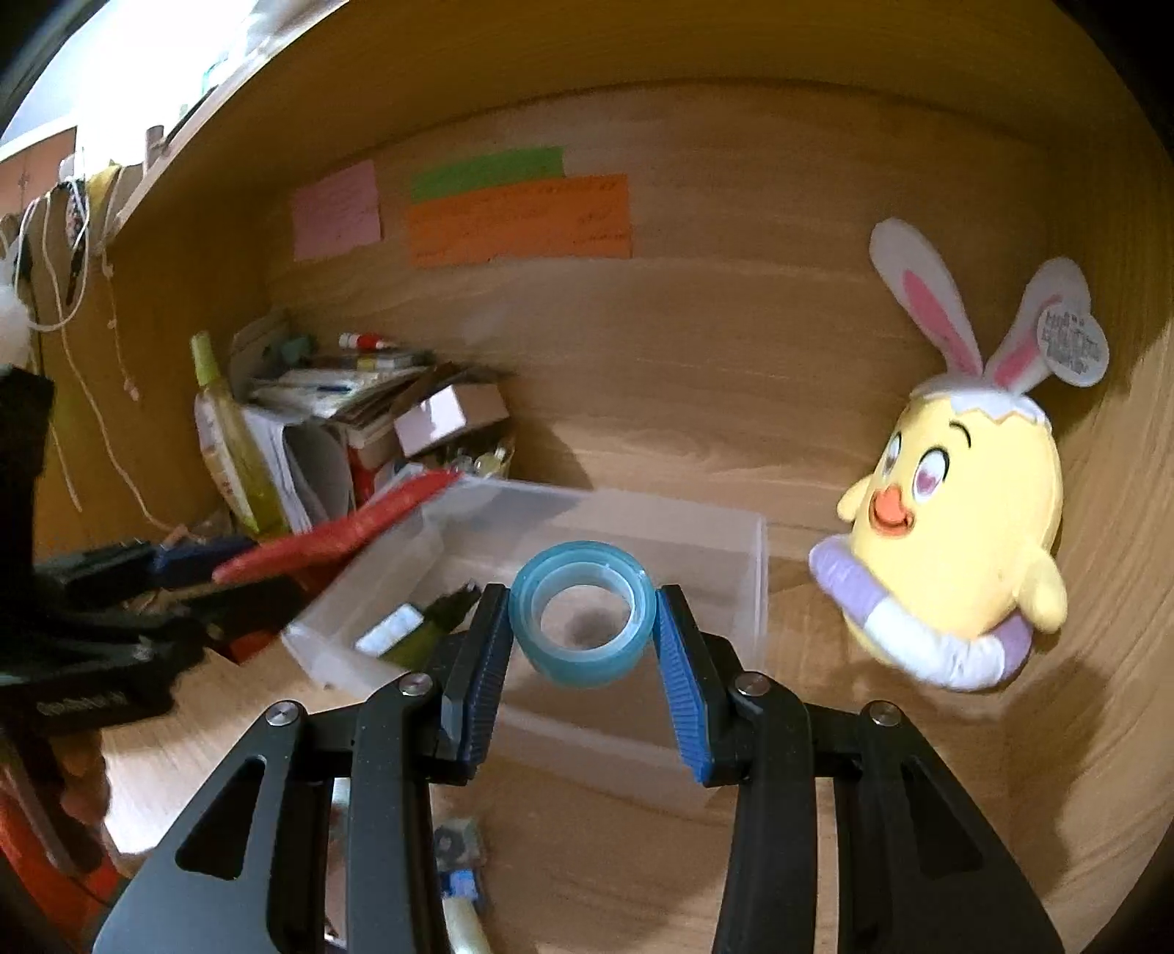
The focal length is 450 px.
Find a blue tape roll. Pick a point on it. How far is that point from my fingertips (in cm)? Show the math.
Where the fingertips would meet: pixel (582, 613), depth ≈ 12.9 cm
Blue tape roll: pixel (560, 568), depth ≈ 12.6 cm
Ahead = object depth − fingertip depth = 12.6 − 12.9 = -0.3 cm
Right of the fingertips ≈ -0.6 cm
Down from the fingertips ≈ -1.4 cm
Straight-line distance = √(ahead² + right² + down²) = √((-0.3)² + (-0.6)² + (-1.4)²) = 1.6 cm
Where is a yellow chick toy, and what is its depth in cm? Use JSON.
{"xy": [943, 574], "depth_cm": 16.7}
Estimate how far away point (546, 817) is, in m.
0.183
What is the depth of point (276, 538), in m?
0.381
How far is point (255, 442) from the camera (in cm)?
33.2
